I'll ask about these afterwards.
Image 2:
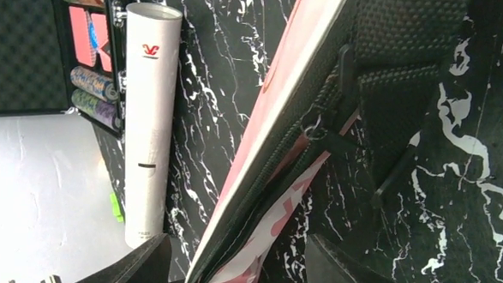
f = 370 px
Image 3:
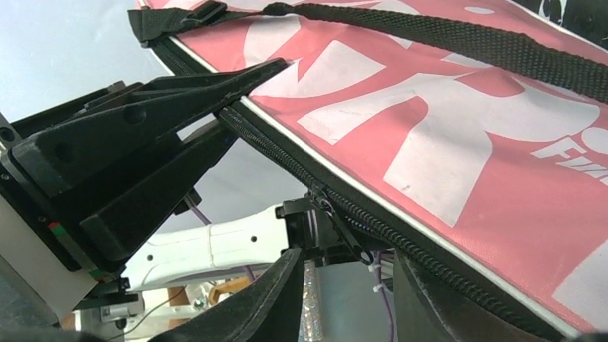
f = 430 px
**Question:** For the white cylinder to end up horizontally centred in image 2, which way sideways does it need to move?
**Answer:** right

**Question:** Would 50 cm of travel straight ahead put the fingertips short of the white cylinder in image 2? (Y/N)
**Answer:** N

